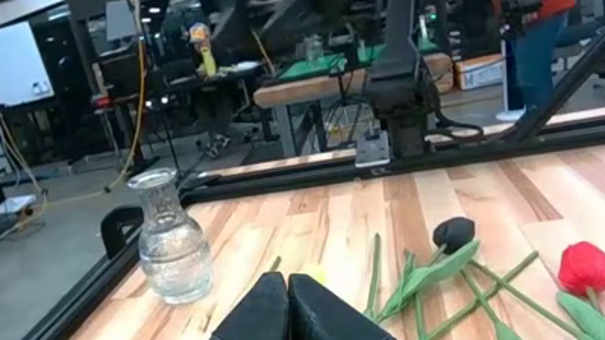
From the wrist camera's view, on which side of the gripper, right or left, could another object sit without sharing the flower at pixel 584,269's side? left
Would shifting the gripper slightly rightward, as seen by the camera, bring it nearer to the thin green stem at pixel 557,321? yes
